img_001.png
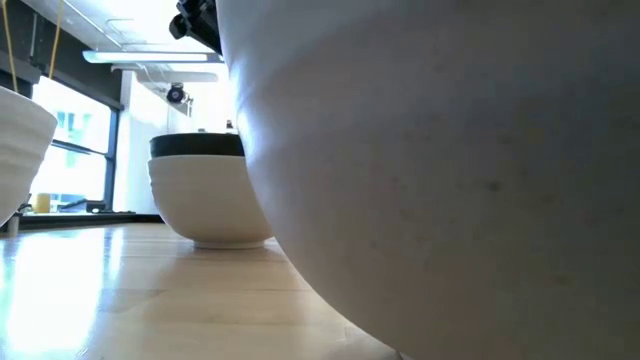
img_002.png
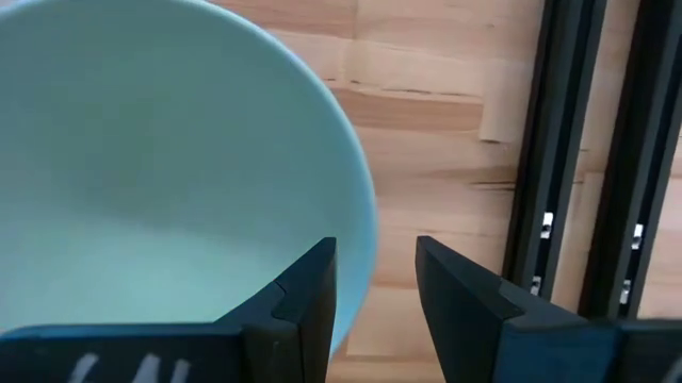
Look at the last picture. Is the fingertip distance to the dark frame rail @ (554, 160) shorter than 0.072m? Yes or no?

No

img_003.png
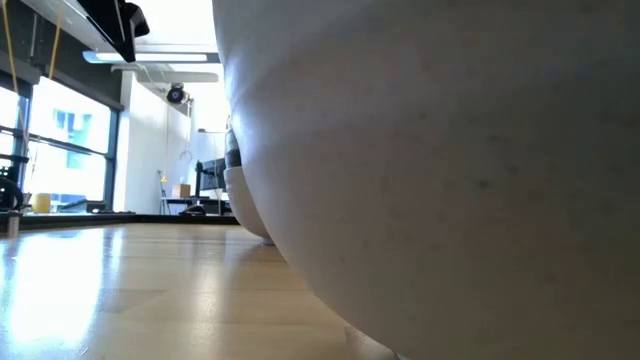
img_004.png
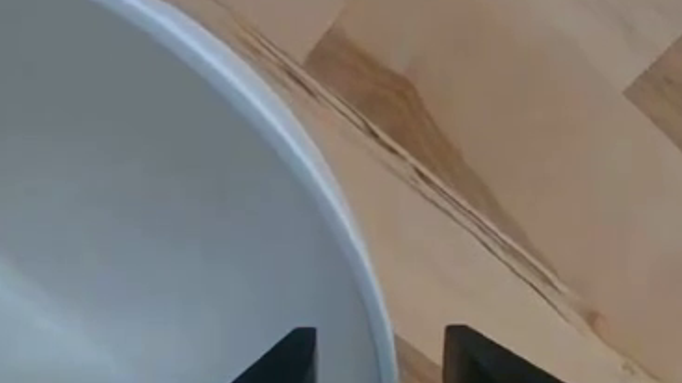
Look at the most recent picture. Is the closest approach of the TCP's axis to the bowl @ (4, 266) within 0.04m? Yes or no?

No

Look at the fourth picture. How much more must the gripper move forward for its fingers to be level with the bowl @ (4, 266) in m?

Depth-wise, along the approach, the bowl @ (4, 266) lies in front of the fingers by 0.044m.

